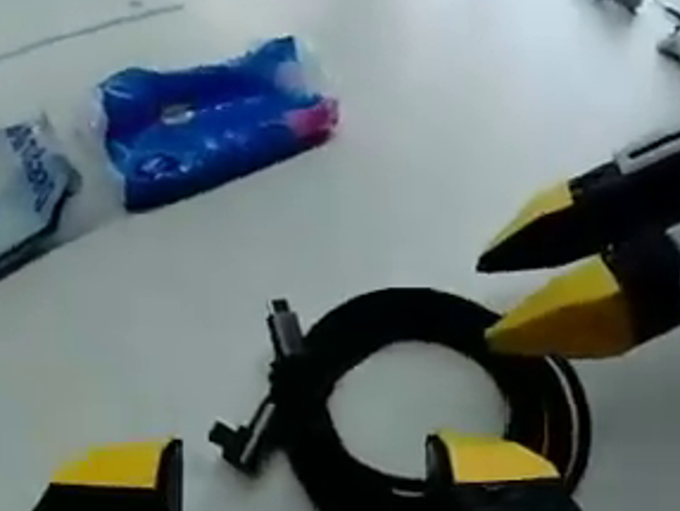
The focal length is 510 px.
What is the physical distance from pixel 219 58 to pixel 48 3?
266 mm

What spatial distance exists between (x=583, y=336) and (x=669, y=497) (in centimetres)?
9.7

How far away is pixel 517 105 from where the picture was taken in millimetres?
360

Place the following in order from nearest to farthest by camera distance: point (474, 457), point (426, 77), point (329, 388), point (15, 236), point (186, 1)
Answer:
1. point (474, 457)
2. point (329, 388)
3. point (15, 236)
4. point (426, 77)
5. point (186, 1)

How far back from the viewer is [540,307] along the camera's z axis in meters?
0.15

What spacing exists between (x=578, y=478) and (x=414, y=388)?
0.07 meters

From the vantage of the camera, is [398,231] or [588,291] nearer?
[588,291]

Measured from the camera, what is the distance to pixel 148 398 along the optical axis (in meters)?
0.16

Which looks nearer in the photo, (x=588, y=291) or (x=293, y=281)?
(x=588, y=291)

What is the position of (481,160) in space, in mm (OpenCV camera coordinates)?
(87, -57, 297)

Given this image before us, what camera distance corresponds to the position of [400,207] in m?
0.26

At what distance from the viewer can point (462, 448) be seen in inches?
4.08

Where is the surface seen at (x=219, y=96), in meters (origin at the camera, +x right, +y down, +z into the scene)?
(-0.068, -0.092, 0.274)

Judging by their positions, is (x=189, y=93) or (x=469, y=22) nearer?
(x=189, y=93)

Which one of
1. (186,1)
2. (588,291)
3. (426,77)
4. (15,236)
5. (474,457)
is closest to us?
(474,457)

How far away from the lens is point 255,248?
0.728 ft

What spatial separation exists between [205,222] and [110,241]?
46 millimetres

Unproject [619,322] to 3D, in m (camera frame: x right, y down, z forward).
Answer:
(0.084, 0.021, 0.134)

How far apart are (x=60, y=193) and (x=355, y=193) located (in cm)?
14.5

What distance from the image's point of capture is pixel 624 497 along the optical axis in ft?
0.51

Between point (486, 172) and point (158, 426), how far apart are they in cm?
22.5

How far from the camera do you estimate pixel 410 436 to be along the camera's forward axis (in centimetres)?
17.0

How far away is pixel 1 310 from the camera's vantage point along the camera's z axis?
0.578 ft
